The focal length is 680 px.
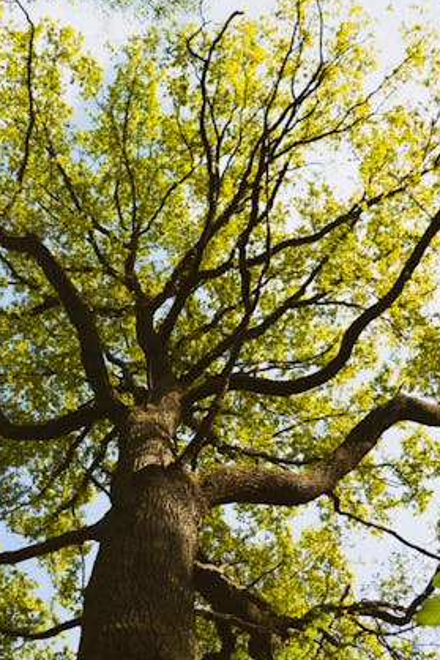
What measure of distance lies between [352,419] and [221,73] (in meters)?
5.33

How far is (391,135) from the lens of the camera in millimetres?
9815

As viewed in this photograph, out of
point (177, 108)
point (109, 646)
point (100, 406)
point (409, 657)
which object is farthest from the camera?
point (177, 108)

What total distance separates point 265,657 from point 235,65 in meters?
8.09

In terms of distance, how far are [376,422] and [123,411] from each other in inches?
94.3

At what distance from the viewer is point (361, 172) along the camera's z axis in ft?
32.4

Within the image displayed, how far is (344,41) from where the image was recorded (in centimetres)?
981

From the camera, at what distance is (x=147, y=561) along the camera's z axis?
3879 millimetres

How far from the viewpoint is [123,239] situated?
1003cm

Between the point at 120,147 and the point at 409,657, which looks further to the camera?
the point at 120,147

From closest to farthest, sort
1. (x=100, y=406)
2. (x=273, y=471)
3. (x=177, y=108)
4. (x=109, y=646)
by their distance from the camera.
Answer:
(x=109, y=646)
(x=273, y=471)
(x=100, y=406)
(x=177, y=108)

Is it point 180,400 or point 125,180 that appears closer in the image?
point 180,400

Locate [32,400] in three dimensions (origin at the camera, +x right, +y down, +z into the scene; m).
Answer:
(-2.90, 1.09, 10.31)

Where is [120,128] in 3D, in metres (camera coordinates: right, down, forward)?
(-1.51, -2.97, 10.65)

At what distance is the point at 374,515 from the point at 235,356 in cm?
677

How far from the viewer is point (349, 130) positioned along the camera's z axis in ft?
31.7

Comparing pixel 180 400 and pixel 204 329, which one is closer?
pixel 180 400

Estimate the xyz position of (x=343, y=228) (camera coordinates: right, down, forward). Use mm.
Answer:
(1643, -1332, 9595)

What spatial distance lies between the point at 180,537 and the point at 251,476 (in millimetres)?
1397

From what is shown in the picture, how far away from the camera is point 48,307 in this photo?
9229 millimetres

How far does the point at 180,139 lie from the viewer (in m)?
10.3

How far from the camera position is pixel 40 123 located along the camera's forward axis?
10025 mm

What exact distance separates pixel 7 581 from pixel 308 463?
578 cm
